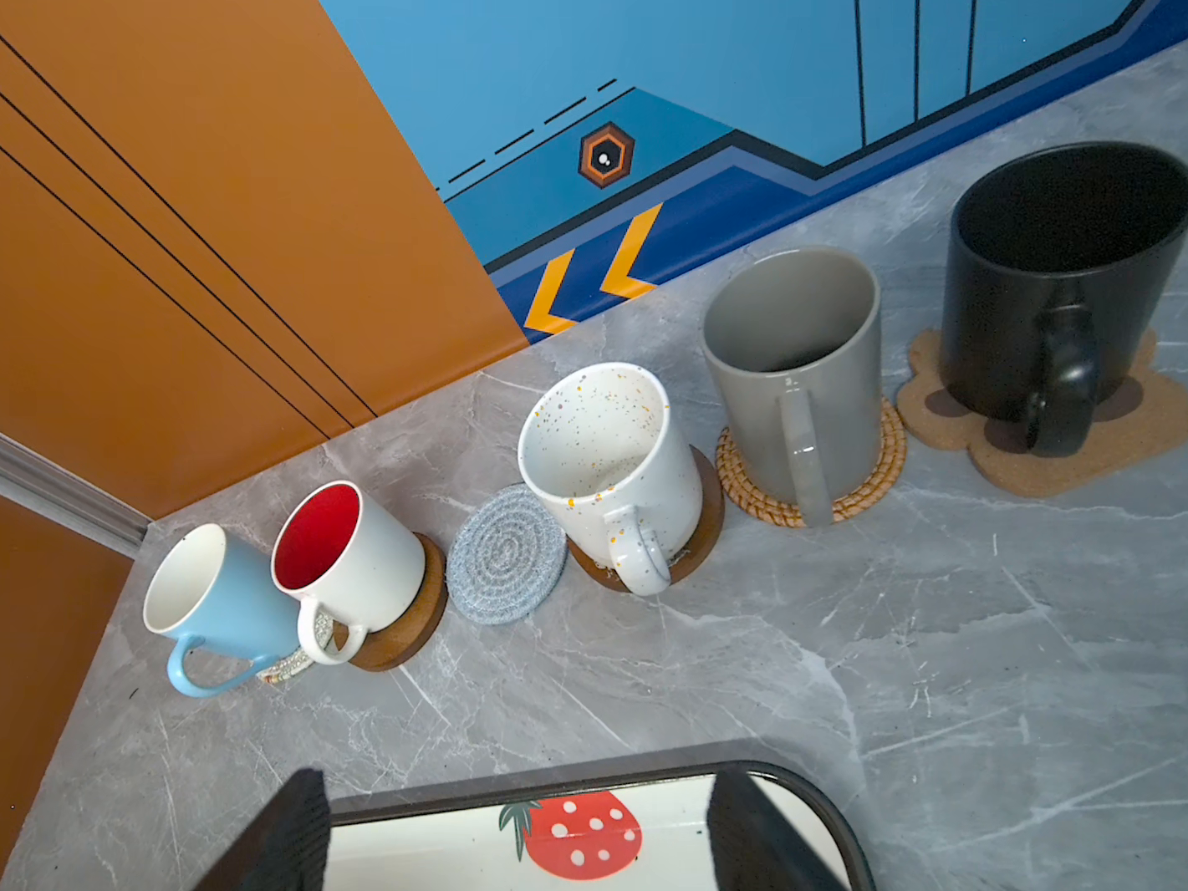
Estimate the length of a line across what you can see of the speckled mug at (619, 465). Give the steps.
True size ≈ 11.7 cm
Edge pixels: (554, 386), (684, 544)
Size in the image = √((684 - 554)² + (544 - 386)²) = 205 px
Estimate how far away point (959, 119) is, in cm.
44.1
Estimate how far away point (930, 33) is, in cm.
40.3
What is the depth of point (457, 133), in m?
0.440
